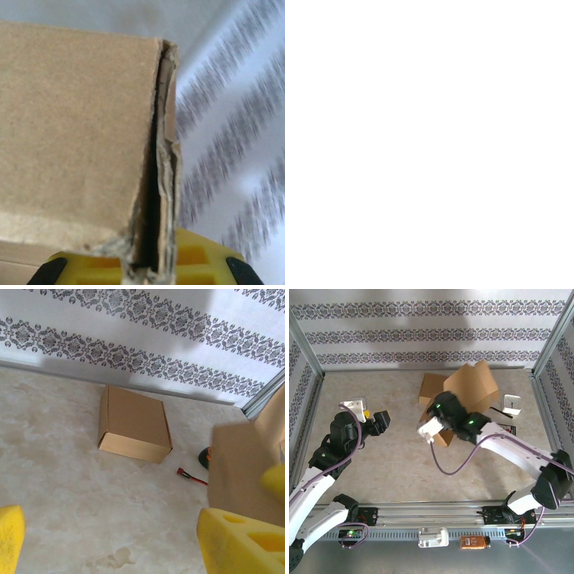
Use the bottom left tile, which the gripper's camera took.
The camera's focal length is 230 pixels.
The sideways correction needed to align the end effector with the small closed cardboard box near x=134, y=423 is 5.0 centimeters to the right.
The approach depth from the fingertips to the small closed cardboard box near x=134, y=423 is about 39.1 centimeters.
